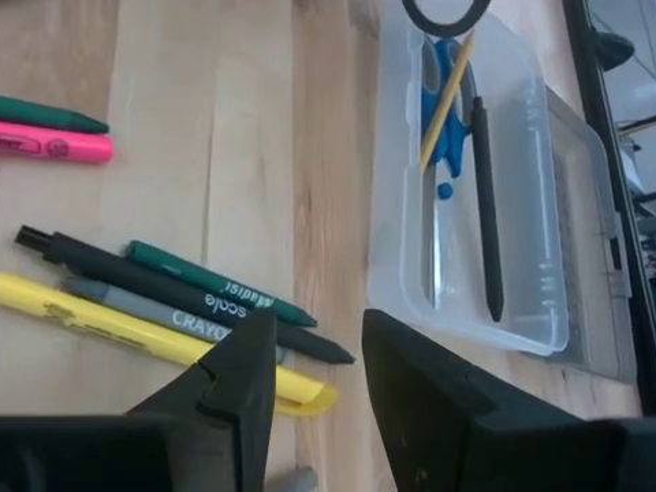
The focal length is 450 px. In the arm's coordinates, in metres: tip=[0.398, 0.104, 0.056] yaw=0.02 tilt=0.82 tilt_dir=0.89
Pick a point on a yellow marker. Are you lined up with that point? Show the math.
Yellow marker: pixel (148, 339)
Spot straight below the gripper: (204, 334)
Error right in the image ≈ -0.021 m
Error up in the image ≈ -0.003 m
Image right, in the arm's axes = (cos(yaw), sin(yaw)) = (cos(0.02), sin(0.02)) = (1.000, 0.020)
Image up, in the arm's axes = (-sin(yaw), cos(yaw)) = (-0.020, 1.000)
Move = error right × image right + error up × image up = -0.021 × (1.000, 0.020) + (-0.003) × (-0.020, 1.000) = (-0.021, -0.003) m
New position = tip + move = (0.398, 0.104) + (-0.021, -0.003) = (0.377, 0.101) m
Length of the move = √((-0.021)² + (-0.003)²) = 0.021 m
Lined up (within 0.02 m)? 0.021 ≥ 0.02, so no
